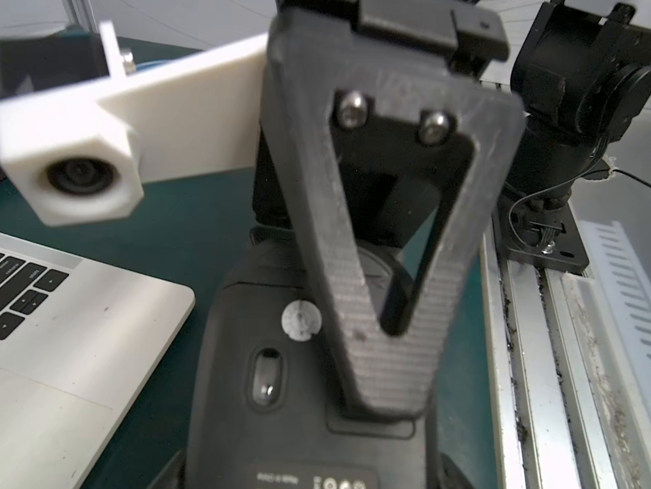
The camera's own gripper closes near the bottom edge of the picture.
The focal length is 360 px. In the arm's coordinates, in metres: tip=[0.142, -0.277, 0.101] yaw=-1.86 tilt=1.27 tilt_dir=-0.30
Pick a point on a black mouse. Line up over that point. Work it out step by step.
Black mouse: at (227, 432)
Going straight down, the gripper lands at: (312, 473)
Error right in the picture ≈ -0.020 m
Error up in the picture ≈ -0.001 m
Picture right, in the arm's axes = (cos(yaw), sin(yaw)) = (cos(-1.86), sin(-1.86)) = (-0.285, -0.958)
Picture up, in the arm's axes = (-sin(yaw), cos(yaw)) = (0.958, -0.285)
Move = error right × picture right + error up × picture up = -0.020 × (-0.285, -0.958) + (-0.001) × (0.958, -0.285) = (0.005, 0.019) m
Goal = tip + move = (0.142, -0.277) + (0.005, 0.019) = (0.147, -0.258) m
Distance to move = √(0.005² + 0.019²) = 0.01965 m
Lined up already (within 0.02 m)? 0.01965 < 0.02, so yes
